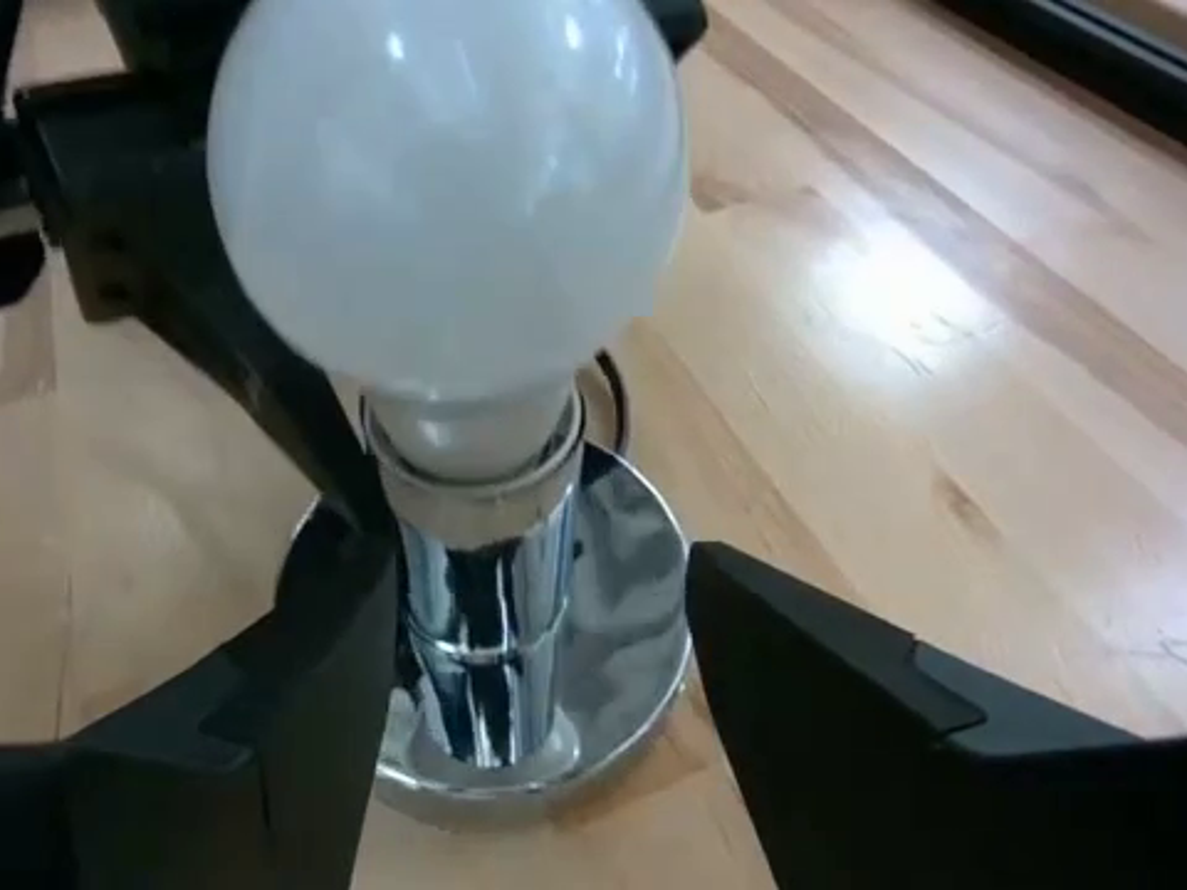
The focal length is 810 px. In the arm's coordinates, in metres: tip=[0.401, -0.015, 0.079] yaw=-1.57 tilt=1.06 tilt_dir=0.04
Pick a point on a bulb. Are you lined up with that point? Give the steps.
Bulb: at (448, 156)
Spot straight below the gripper: (553, 765)
Error right in the image ≈ -0.011 m
Error up in the image ≈ 0.011 m
Image right, in the arm's axes = (cos(yaw), sin(yaw)) = (cos(-1.57), sin(-1.57)) = (0.001, -1.000)
Image up, in the arm's axes = (-sin(yaw), cos(yaw)) = (1.000, 0.001)
Move = error right × image right + error up × image up = -0.011 × (0.001, -1.000) + 0.011 × (1.000, 0.001) = (0.011, 0.011) m
New position = tip + move = (0.401, -0.015) + (0.011, 0.011) = (0.412, -0.004) m
Distance to move = √(0.011² + 0.011²) = 0.016 m
Lined up (within 0.02 m)? 0.016 < 0.02, so yes
